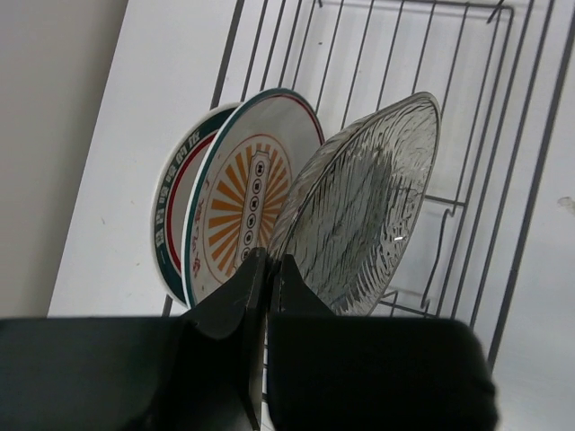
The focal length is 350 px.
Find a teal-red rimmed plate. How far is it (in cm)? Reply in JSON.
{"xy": [172, 211], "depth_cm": 25.3}
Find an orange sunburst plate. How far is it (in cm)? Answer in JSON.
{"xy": [238, 216], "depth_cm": 26.6}
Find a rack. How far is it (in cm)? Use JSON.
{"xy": [503, 180], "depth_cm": 34.1}
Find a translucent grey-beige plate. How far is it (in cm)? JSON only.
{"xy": [359, 216], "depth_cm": 18.8}
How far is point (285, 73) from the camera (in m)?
0.394
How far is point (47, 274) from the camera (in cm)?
45.8
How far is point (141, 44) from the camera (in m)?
0.440
